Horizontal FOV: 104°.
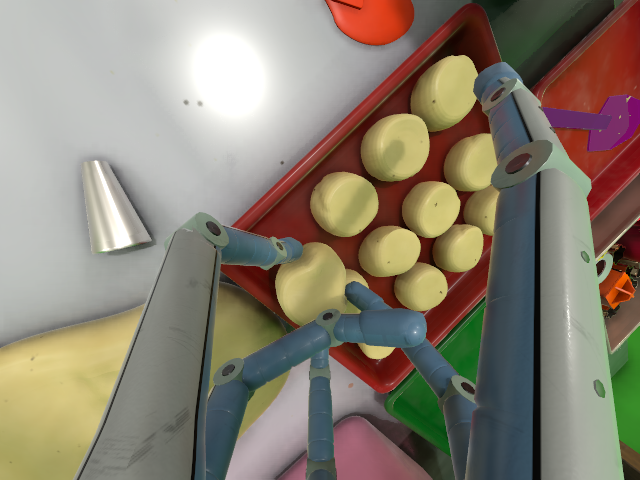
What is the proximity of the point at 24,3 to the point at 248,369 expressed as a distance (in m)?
0.225

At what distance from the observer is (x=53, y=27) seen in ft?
0.457

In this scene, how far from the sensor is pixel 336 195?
0.186 metres

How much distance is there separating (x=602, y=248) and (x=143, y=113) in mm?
463

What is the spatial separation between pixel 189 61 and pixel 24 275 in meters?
0.180

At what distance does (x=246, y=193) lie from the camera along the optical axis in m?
0.196

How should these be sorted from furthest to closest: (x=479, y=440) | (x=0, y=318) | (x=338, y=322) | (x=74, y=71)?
(x=0, y=318) > (x=74, y=71) > (x=338, y=322) > (x=479, y=440)

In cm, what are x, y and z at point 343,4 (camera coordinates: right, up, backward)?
(1.7, 17.0, -17.9)

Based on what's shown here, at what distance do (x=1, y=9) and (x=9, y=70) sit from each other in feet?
0.095

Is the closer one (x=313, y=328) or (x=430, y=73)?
(x=313, y=328)

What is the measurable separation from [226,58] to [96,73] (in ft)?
0.254

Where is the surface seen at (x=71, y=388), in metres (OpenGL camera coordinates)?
(-0.162, -0.097, -0.162)

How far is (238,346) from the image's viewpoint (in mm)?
184

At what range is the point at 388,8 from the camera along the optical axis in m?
0.190

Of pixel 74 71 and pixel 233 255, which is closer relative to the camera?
pixel 233 255

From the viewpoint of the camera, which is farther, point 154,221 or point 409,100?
point 409,100

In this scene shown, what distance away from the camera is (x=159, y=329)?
4.7cm

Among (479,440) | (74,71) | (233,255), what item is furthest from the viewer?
(74,71)

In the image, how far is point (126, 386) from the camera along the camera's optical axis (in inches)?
1.54

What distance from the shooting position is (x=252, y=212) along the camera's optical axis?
0.566 feet

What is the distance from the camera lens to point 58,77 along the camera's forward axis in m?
0.145

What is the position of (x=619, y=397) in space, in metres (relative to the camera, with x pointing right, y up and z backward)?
(0.629, -0.331, -0.522)

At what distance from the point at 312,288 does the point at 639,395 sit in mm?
800
